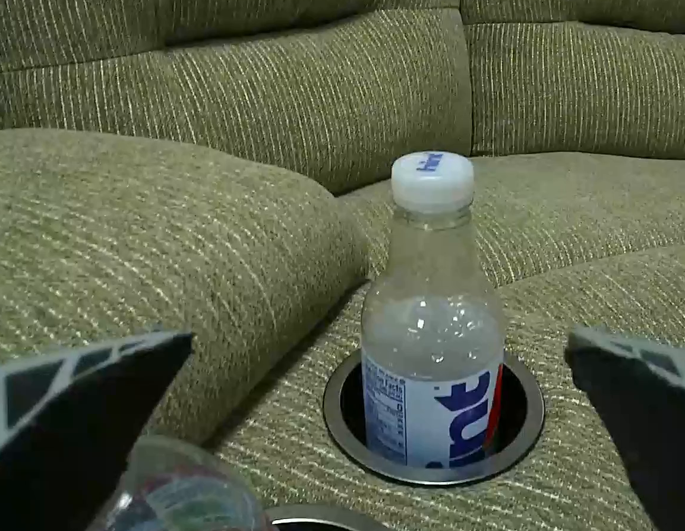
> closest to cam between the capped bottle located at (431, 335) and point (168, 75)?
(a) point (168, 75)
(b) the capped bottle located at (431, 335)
b
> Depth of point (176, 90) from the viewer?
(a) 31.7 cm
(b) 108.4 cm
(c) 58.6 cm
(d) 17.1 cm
c
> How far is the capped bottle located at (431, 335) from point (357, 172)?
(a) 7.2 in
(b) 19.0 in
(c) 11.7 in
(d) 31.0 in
b
